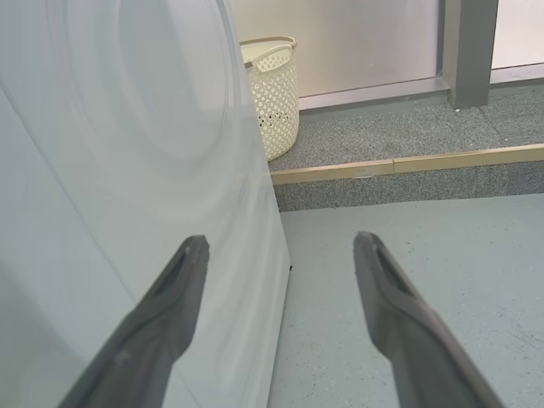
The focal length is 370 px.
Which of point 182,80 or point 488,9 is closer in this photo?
point 182,80

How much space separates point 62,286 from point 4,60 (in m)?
0.119

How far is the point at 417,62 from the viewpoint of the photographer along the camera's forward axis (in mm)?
987

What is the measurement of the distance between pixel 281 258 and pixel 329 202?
26.2cm

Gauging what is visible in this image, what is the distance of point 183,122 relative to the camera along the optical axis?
0.348m

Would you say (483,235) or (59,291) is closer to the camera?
(59,291)

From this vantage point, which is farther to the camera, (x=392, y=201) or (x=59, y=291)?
(x=392, y=201)

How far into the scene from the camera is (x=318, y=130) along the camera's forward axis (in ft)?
3.361

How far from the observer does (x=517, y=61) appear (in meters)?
0.964

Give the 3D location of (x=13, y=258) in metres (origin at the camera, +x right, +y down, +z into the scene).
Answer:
(-0.125, 0.026, 0.180)

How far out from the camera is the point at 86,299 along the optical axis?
223mm

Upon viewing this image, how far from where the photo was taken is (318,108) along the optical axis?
106.9 centimetres

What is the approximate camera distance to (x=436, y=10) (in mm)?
900

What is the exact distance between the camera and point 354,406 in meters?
0.547

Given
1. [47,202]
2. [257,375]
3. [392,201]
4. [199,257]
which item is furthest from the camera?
[392,201]

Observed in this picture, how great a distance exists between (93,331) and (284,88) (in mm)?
712

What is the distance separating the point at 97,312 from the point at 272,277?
0.428m

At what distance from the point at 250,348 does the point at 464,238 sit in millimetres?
516

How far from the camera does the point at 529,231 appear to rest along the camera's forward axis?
73.7 centimetres

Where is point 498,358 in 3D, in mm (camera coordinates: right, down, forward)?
(343, 235, 552)

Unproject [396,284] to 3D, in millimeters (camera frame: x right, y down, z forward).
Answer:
(31, 20, 92)

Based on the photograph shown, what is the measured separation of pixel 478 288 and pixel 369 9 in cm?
71.2

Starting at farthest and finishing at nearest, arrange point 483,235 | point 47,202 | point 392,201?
1. point 392,201
2. point 483,235
3. point 47,202
